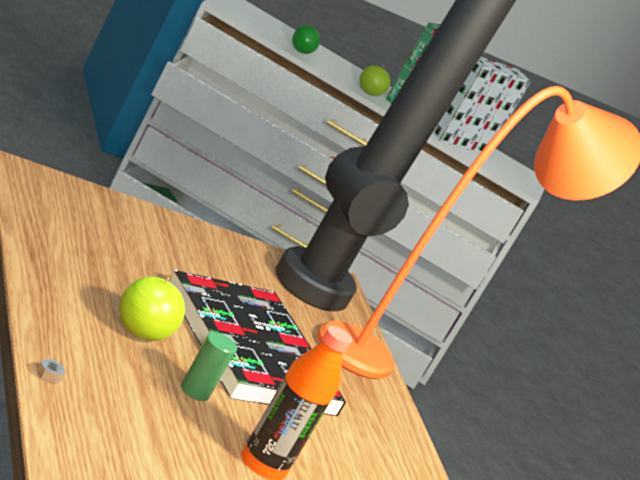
Tell me the distance from the viewpoint to pixel (18, 12).
Options: 3.2 metres | 4.8 metres | 7.2 metres | 10.7 metres
Answer:
4.8 metres
Tell me the distance from the viewpoint to the bottle at (296, 407).
Options: 1.0 metres | 1.8 metres
Answer:
1.8 metres
Distance of the nut at (51, 371) from the lens?
Options: 3.8 metres | 1.8 metres
Answer:
1.8 metres
how far away is pixel (149, 265) from the camera in this shot
Options: 1.0 metres | 4.4 metres | 2.1 metres | 0.5 metres
Answer:
2.1 metres
How far from the camera would you say the book at (251, 331) is?
Options: 2.1 metres | 0.2 metres | 1.0 metres | 0.5 metres
Answer:
2.1 metres
How much distance separates the camera from pixel (499, 19)?
Options: 2.1 metres | 3.1 metres | 1.5 metres | 4.6 metres
Answer:
2.1 metres
Work out how far the cylinder at (208, 366) is from the camera's viewpoint.
Options: 0.2 metres | 0.5 metres | 0.9 metres | 1.9 metres
Answer:
1.9 metres
which is deeper pixel (182, 236) or pixel (256, 388)
Options: pixel (256, 388) | pixel (182, 236)
Answer:
pixel (182, 236)
